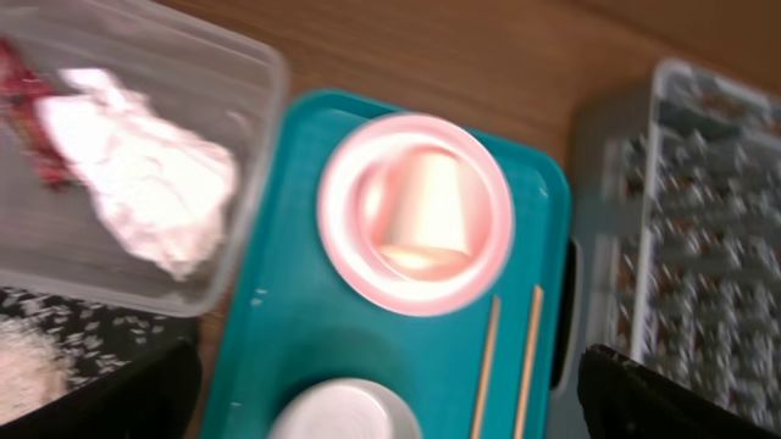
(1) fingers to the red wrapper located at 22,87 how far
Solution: 34.2 cm.
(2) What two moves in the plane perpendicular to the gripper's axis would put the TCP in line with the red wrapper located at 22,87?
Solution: Left 26.0 cm, up 3.5 cm.
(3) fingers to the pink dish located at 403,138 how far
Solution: 30.9 cm.
